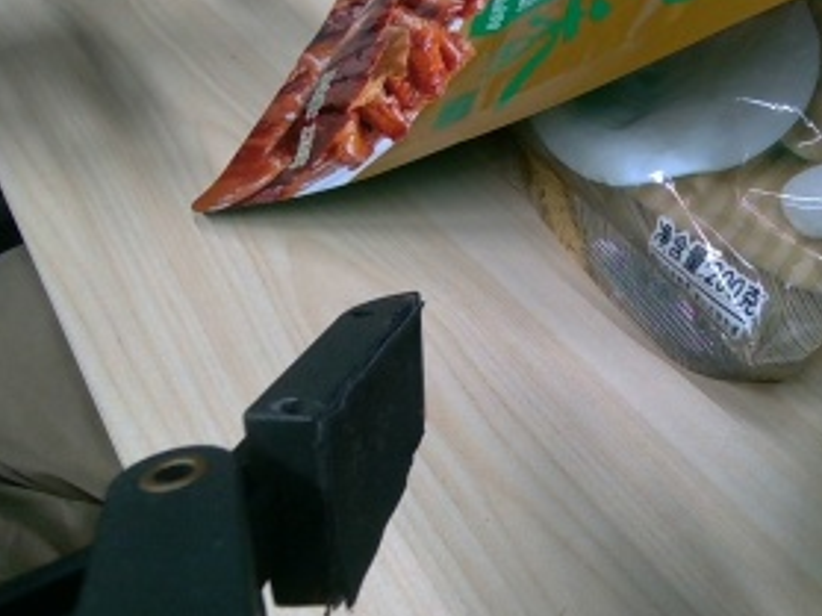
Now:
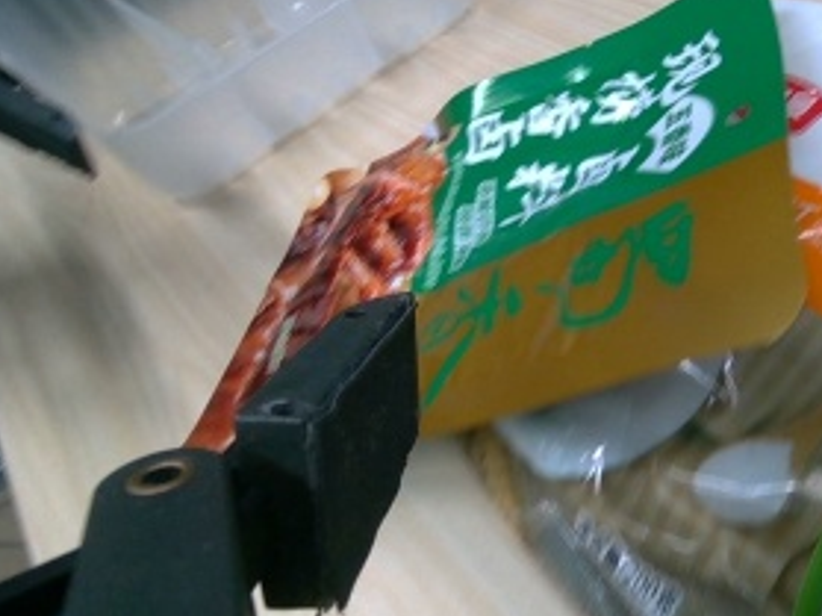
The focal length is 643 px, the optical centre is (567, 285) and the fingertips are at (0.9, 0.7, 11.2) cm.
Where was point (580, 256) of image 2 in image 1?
out of view
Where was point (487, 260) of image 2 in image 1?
out of view
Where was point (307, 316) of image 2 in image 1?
[349, 69]
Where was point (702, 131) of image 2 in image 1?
out of view
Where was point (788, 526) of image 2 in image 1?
out of view
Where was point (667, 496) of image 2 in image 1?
[751, 210]
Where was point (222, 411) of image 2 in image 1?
[251, 164]
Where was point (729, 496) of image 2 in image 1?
[816, 212]
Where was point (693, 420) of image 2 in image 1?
[783, 140]
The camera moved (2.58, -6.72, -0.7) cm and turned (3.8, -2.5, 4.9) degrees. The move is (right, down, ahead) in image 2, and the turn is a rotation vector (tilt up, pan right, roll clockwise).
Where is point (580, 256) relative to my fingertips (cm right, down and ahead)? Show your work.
Same point in image 1: out of view, so can't triangulate
Depth by eye ≈ 18.1 cm
Right of the camera = (x − centre x) × depth / focal length = (580 − 567) × 18.1 / 643 = 0.4 cm
Down from the camera = (y − centre y) × depth / focal length = (256 − 285) × 18.1 / 643 = -0.8 cm
Offset = (right, down, depth) − fingertips = (0.4, -0.8, 18.1) − (0.9, 0.7, 11.2) = (-0.5, -1.5, 6.9) cm
Would the fingertips close on that exact spot? no
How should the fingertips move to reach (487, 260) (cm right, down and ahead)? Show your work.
Same point in image 1: out of view, so can't triangulate
Depth by eye ≈ 20.4 cm
Right of the camera = (x − centre x) × depth / focal length = (487 − 567) × 20.4 / 643 = -2.5 cm
Down from the camera = (y − centre y) × depth / focal length = (260 − 285) × 20.4 / 643 = -0.8 cm
Offset = (right, down, depth) − fingertips = (-2.5, -0.8, 20.4) − (0.9, 0.7, 11.2) = (-3.4, -1.5, 9.2) cm
Would the fingertips close on that exact spot? no
